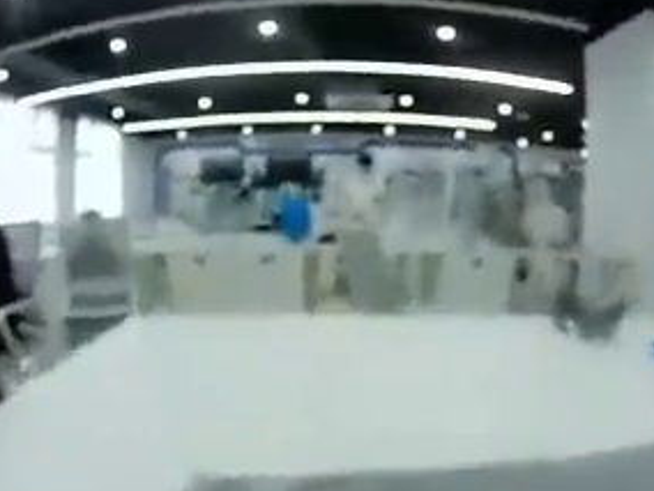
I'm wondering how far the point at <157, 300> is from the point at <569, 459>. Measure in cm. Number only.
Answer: 244.4
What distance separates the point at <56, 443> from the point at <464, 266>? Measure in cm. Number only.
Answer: 247.5
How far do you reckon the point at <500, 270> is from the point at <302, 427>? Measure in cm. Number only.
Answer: 237.0
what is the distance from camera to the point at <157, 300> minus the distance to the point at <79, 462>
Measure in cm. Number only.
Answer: 210.8
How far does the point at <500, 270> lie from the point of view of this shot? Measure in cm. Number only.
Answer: 271.9
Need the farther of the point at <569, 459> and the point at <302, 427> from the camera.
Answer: point at <302, 427>
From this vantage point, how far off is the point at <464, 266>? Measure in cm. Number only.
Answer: 272.2
